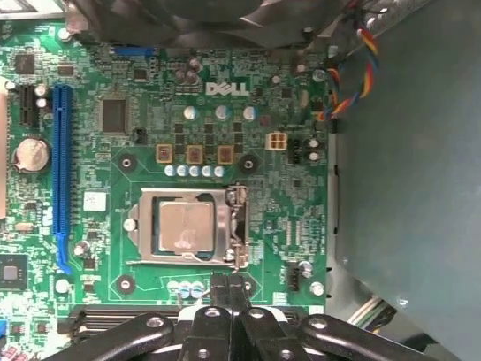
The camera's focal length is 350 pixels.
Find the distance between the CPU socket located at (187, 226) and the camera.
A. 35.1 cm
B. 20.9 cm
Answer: B. 20.9 cm
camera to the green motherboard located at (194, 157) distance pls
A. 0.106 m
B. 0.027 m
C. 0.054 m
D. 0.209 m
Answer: D. 0.209 m
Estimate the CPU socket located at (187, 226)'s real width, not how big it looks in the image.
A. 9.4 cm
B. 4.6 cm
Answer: B. 4.6 cm
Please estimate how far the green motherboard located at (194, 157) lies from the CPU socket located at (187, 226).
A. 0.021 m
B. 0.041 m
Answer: B. 0.041 m
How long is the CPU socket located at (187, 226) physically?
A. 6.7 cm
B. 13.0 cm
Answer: A. 6.7 cm
